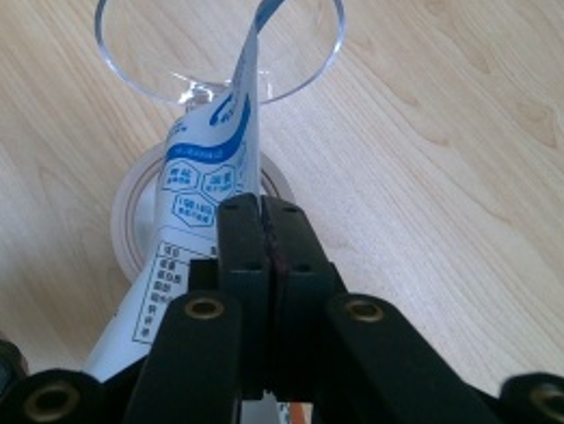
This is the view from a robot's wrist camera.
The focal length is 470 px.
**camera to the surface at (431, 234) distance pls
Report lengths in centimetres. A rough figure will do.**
31

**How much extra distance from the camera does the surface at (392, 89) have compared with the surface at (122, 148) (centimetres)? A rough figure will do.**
4

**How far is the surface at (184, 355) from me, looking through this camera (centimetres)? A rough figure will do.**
6

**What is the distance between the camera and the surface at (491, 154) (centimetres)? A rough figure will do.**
33

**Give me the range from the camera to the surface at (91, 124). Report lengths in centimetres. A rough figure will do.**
28

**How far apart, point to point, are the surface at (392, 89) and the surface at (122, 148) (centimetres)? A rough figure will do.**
18

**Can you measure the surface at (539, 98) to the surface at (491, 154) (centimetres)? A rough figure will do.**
6

